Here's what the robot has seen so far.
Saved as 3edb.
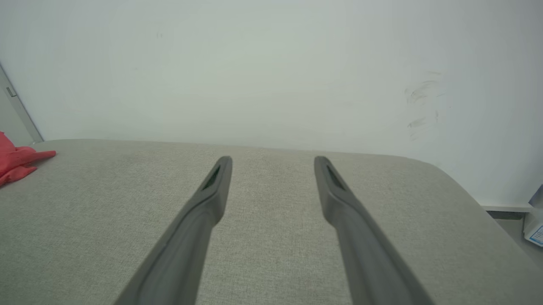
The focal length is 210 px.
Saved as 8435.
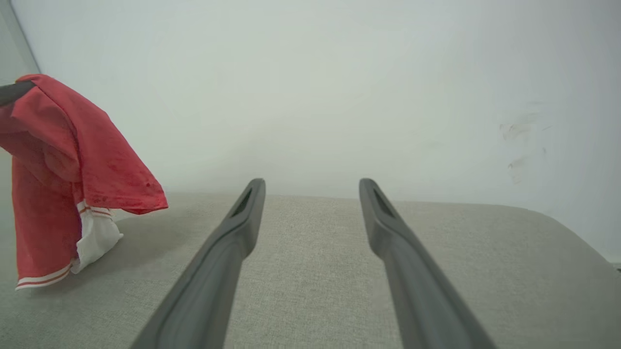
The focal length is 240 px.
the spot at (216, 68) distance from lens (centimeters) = 62.2
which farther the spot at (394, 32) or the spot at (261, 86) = spot at (261, 86)
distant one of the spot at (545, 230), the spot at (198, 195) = spot at (198, 195)
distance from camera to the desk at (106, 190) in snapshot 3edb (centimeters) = 35.2
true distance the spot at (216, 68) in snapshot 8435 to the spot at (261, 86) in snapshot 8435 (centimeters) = 13.2
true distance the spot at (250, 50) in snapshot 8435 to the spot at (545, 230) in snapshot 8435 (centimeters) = 71.0
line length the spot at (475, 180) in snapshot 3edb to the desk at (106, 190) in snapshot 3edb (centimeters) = 104.2
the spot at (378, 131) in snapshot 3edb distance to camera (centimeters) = 63.1
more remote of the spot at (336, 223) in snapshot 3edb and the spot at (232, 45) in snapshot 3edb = spot at (232, 45) in snapshot 3edb
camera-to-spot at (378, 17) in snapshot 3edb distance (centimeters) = 49.7
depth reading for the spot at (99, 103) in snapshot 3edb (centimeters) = 69.7
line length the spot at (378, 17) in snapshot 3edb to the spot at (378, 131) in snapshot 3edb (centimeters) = 30.8
